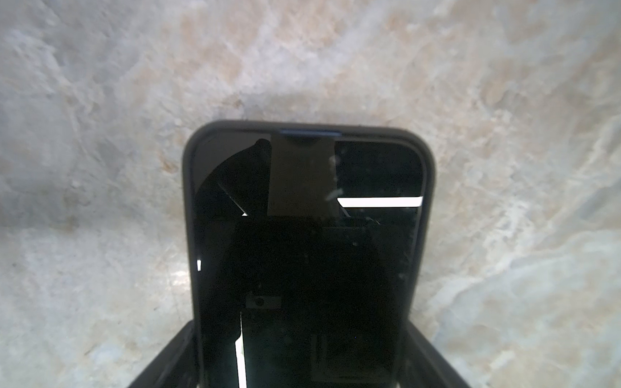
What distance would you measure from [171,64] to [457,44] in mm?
87

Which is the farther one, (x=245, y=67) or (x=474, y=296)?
(x=474, y=296)

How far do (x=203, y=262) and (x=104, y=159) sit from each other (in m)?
0.047

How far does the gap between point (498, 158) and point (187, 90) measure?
10.4 centimetres

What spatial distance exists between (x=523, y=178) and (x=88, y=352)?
177mm

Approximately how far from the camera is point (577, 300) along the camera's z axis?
99mm

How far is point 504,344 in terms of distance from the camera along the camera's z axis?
10.3cm

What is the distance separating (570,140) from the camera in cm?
8.5

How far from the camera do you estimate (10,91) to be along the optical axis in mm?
72

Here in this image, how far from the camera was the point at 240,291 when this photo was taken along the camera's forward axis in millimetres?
81

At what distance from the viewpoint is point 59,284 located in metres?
0.088

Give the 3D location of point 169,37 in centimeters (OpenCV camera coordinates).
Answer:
(-4.3, -4.4, 7.2)

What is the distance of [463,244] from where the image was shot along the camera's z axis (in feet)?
0.301

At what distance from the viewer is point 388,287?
8.2cm

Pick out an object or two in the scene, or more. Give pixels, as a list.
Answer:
- black phone case [189,203]

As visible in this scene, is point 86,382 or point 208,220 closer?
point 208,220

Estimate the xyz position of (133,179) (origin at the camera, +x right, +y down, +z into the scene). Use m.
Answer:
(-0.061, -0.005, 0.081)
